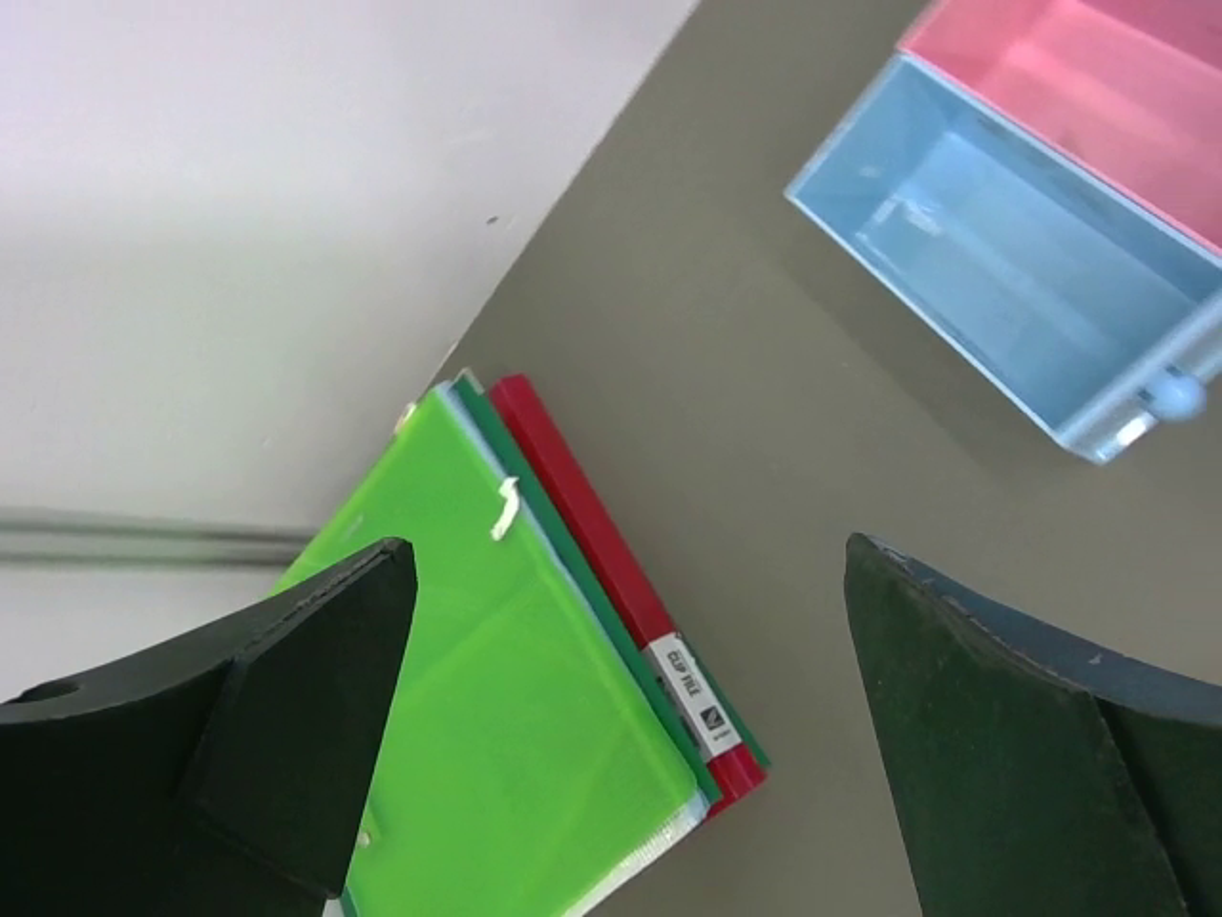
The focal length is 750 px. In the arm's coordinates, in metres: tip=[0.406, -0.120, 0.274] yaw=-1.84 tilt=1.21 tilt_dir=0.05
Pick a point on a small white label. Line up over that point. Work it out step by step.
Small white label: pixel (669, 654)
Going straight down, the gripper lands at: (983, 597)
Gap right in the picture ≈ -0.166 m
Gap up in the picture ≈ -0.028 m
Picture right, in the arm's axes = (cos(yaw), sin(yaw)) = (cos(-1.84), sin(-1.84)) = (-0.266, -0.964)
Picture up, in the arm's axes = (-sin(yaw), cos(yaw)) = (0.964, -0.266)
Move = gap right × picture right + gap up × picture up = -0.166 × (-0.266, -0.964) + (-0.028) × (0.964, -0.266) = (0.017, 0.167) m
Target = tip + move = (0.406, -0.120) + (0.017, 0.167) = (0.423, 0.047) m
Distance to move = √(0.017² + 0.167²) = 0.168 m
Lined up before moving (within 0.02 m)? 0.168 ≥ 0.02, so no
